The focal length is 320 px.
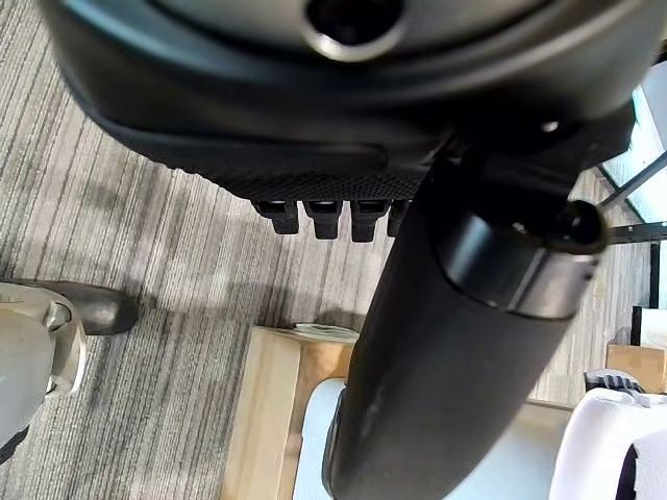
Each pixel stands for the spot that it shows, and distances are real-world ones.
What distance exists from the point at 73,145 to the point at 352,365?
537 millimetres

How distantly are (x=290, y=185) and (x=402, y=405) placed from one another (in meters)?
0.06

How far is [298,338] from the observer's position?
1.470 ft

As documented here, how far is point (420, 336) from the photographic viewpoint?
65 mm

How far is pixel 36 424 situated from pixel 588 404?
585 millimetres

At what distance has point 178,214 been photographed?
0.49 m

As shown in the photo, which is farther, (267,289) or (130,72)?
(267,289)

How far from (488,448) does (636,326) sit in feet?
7.39

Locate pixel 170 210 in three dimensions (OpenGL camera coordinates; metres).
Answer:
(-0.273, 0.078, -0.481)

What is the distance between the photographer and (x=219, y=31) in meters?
0.04

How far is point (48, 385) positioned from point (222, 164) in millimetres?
250

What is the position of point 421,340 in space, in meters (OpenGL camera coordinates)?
(0.015, -0.016, -0.065)

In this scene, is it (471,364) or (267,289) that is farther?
(267,289)

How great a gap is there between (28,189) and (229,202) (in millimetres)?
247

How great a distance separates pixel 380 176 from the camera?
0.243 feet

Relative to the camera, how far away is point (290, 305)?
1.906 ft

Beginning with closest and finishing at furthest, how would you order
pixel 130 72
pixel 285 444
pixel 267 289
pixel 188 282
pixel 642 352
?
pixel 130 72, pixel 285 444, pixel 188 282, pixel 267 289, pixel 642 352

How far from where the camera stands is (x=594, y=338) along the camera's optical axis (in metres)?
1.43

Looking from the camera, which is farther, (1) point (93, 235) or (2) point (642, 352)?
(2) point (642, 352)

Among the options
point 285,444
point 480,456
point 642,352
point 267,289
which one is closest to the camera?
point 480,456

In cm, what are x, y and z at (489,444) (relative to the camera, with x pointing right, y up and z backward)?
(3.3, -4.3, -7.5)

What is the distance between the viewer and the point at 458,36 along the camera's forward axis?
0.04m

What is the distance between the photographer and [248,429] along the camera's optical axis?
1.571ft
